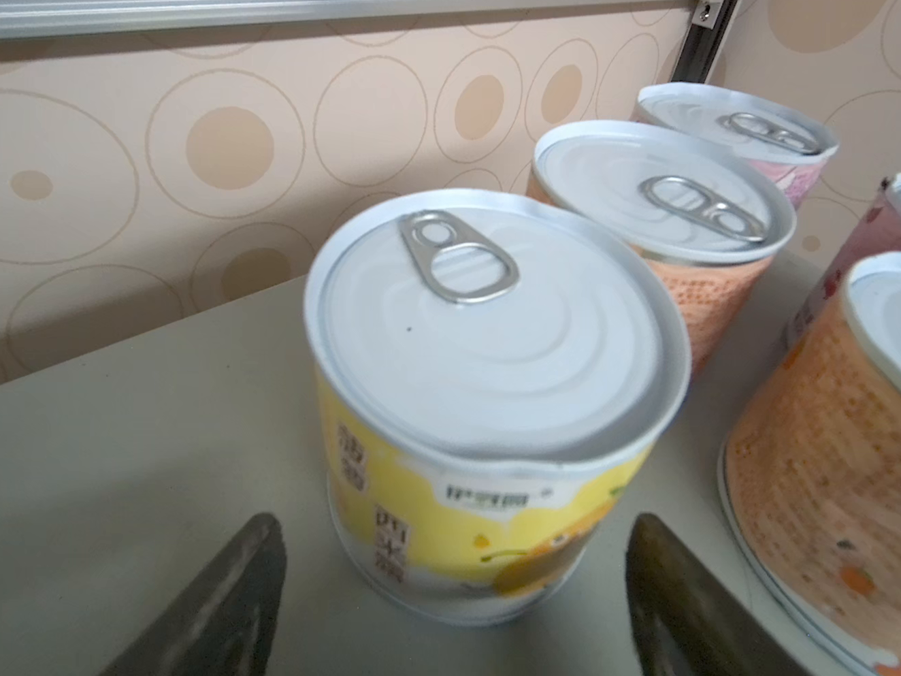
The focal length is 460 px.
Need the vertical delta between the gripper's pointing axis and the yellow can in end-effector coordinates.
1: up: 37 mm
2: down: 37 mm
1

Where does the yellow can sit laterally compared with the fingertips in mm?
right: 6 mm

